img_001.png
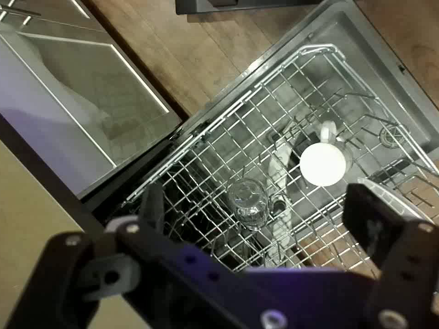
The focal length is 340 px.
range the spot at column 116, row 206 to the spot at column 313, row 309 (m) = 0.596
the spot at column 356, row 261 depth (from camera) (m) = 0.823
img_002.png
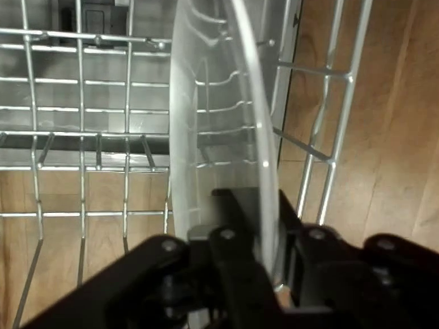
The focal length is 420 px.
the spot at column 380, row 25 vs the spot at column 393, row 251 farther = spot at column 380, row 25
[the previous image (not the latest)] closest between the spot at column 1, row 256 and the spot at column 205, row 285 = spot at column 205, row 285
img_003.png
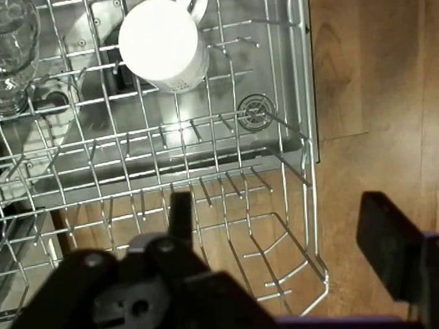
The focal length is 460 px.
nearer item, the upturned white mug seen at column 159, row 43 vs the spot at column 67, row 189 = upturned white mug seen at column 159, row 43
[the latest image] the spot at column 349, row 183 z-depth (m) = 1.319
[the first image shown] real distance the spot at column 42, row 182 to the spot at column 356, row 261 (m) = 0.711
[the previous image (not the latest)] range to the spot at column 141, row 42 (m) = 0.340
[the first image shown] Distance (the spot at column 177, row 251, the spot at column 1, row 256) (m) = 0.499
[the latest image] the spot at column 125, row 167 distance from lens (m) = 0.593
